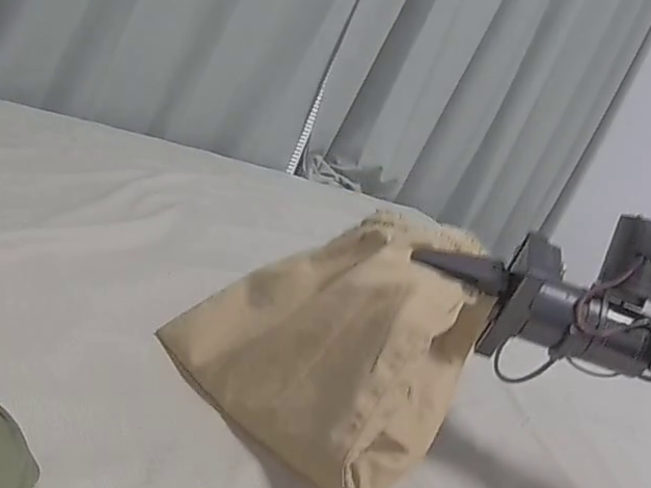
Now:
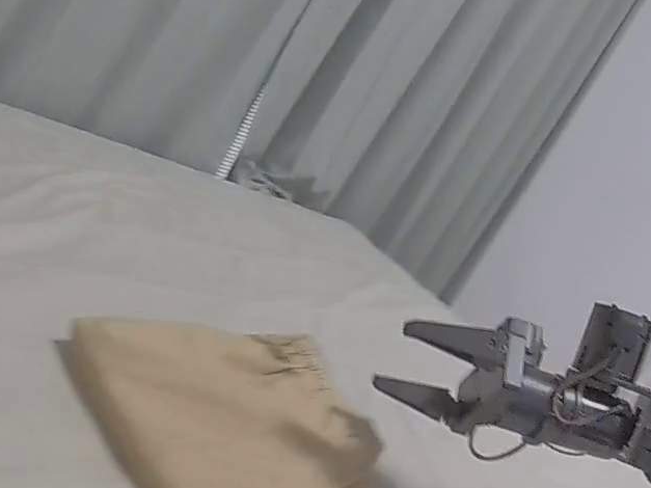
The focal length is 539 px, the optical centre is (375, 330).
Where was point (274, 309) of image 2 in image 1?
hidden
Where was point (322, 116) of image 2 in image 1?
[384, 106]
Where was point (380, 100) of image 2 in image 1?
[439, 85]
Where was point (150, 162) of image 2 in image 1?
[223, 163]
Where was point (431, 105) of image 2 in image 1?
[489, 86]
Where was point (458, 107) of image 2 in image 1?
[516, 85]
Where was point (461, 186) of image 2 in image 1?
[525, 164]
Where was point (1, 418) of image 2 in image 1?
[133, 402]
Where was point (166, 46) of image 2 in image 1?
[228, 49]
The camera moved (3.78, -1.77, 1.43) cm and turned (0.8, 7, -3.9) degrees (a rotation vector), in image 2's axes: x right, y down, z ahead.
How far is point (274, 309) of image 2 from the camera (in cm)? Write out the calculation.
In image 1: hidden, so can't triangulate
Depth ≈ 76.5 cm
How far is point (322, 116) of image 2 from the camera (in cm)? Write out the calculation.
In image 1: (384, 106)
Lens distortion: too large to triangulate
Depth ≈ 145.7 cm
